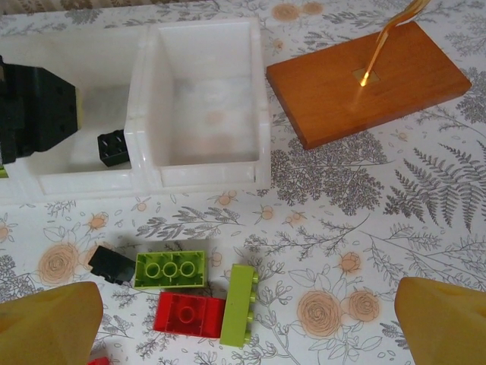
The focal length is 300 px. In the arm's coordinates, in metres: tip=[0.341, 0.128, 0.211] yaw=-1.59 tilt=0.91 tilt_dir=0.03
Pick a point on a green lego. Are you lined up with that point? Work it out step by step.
Green lego: at (238, 315)
Spot straight below the gripper: (262, 319)
Error right in the image ≈ -0.019 m
Error up in the image ≈ 0.003 m
Image right, in the arm's axes = (cos(yaw), sin(yaw)) = (cos(-1.59), sin(-1.59)) = (-0.019, -1.000)
Image up, in the arm's axes = (-sin(yaw), cos(yaw)) = (1.000, -0.019)
Move = error right × image right + error up × image up = -0.019 × (-0.019, -1.000) + 0.003 × (1.000, -0.019) = (0.003, 0.019) m
New position = tip + move = (0.341, 0.128) + (0.003, 0.019) = (0.344, 0.147) m
Length of the move = √(0.003² + 0.019²) = 0.019 m
Lined up (within 0.02 m)? 0.019 < 0.02, so yes
